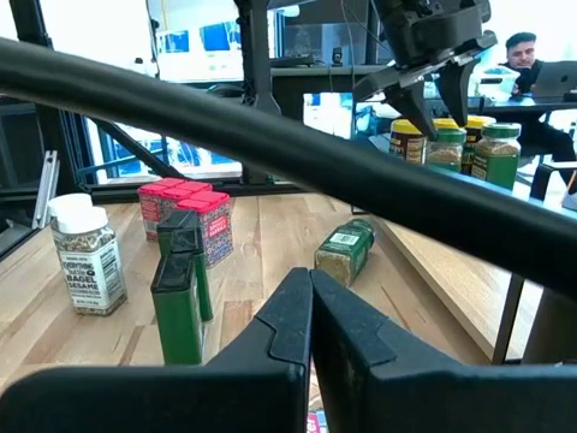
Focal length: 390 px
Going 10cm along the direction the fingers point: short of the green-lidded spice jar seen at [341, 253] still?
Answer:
yes
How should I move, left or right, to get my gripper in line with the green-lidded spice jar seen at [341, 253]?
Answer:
right
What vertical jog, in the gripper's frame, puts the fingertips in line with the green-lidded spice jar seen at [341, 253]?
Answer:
down: 13.1cm
